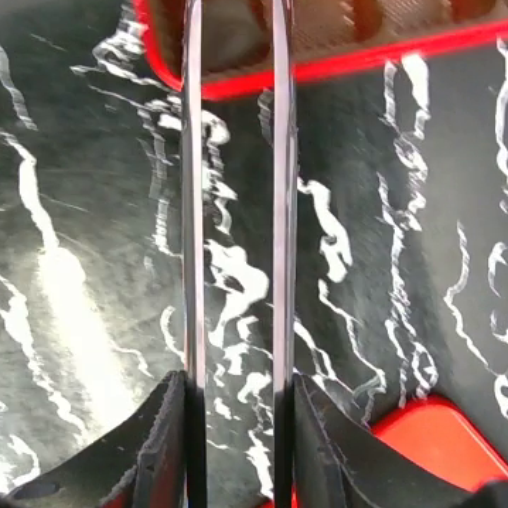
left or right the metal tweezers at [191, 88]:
left
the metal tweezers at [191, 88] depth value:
144 millimetres
